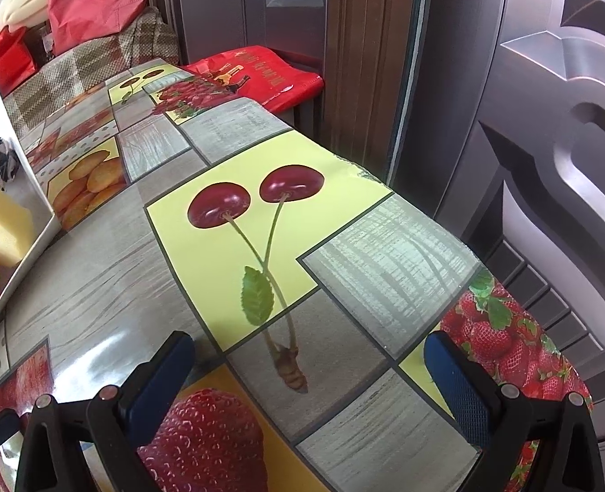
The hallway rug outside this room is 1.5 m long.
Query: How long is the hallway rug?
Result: The hallway rug is 1.5 m long.
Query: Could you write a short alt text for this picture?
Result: A robot gripper hovers over a table covered with a fruit-patterned tablecloth.
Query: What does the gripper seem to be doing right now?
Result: It is held open above the table with nothing in its grasp, so no particular task is clear yet.
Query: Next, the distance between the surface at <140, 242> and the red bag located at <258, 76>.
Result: About 53.1 cm
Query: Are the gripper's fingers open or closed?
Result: Open
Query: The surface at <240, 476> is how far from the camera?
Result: About 7.8 cm
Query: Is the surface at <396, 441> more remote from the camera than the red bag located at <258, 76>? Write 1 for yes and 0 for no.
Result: 0
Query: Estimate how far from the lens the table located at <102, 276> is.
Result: About 13.2 cm
